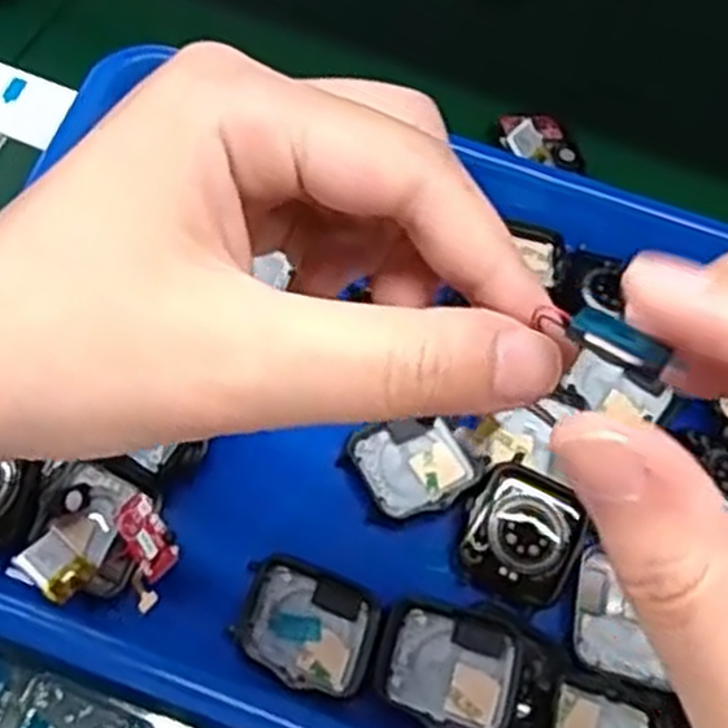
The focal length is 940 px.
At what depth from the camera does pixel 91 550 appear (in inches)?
12.52

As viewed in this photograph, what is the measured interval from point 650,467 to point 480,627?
197 millimetres

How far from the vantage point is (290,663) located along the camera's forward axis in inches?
12.52

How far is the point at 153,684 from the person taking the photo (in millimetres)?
310

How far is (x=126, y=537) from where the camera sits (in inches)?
12.55

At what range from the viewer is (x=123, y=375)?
0.14m

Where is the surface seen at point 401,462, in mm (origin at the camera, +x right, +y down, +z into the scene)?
(11, 34, 356)

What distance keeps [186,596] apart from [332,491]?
63 millimetres

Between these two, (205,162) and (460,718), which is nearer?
(205,162)

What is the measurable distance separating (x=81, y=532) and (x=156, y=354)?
0.20 meters

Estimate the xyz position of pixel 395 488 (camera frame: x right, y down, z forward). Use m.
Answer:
(0.009, 0.043, 0.349)

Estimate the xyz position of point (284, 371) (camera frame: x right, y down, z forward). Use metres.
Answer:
(-0.013, 0.001, 0.146)

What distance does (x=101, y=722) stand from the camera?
0.32 m

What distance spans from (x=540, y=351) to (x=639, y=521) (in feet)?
0.10

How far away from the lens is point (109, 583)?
1.049ft

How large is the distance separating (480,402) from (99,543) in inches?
7.84

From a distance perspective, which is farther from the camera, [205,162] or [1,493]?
[1,493]

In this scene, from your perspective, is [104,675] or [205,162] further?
[104,675]

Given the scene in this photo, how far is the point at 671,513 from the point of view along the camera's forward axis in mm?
145

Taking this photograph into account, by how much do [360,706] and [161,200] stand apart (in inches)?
8.50

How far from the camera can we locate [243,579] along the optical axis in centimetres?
32.7
